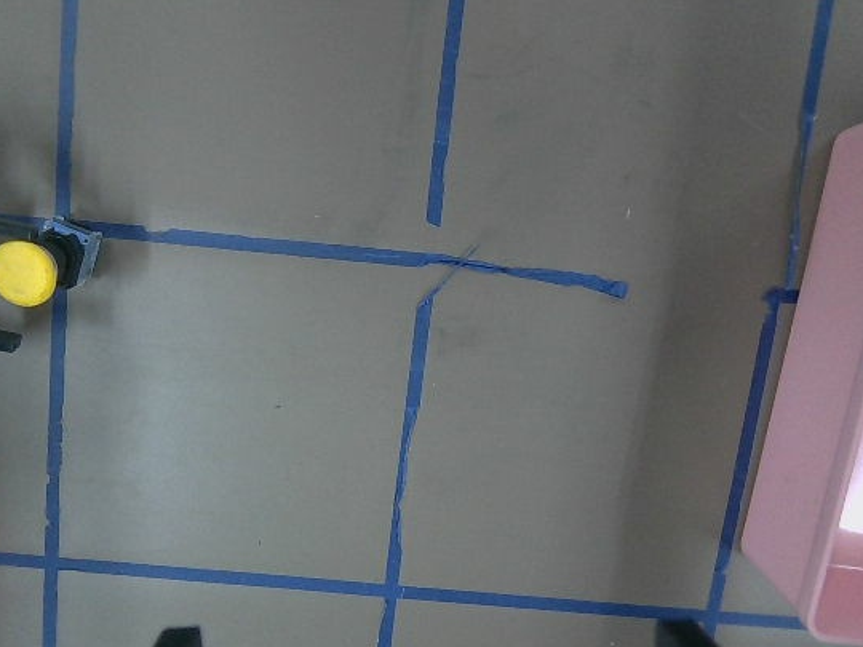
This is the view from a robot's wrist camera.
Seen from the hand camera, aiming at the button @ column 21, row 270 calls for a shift up.
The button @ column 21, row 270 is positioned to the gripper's left.
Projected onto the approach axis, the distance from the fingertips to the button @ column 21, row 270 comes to 26.4 centimeters.
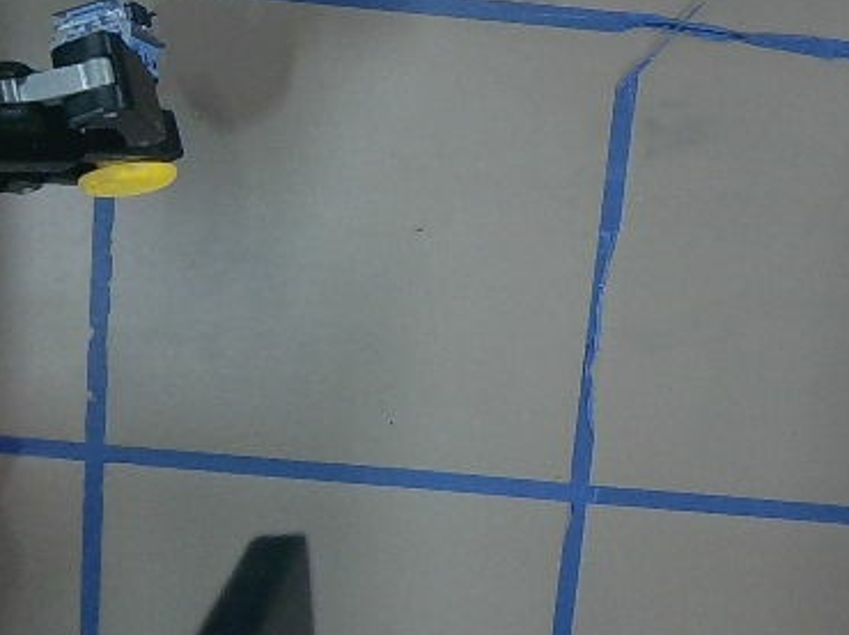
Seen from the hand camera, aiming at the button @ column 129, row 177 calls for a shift up.
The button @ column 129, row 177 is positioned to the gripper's left.
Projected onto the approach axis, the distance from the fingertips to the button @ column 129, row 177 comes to 26.1 centimeters.
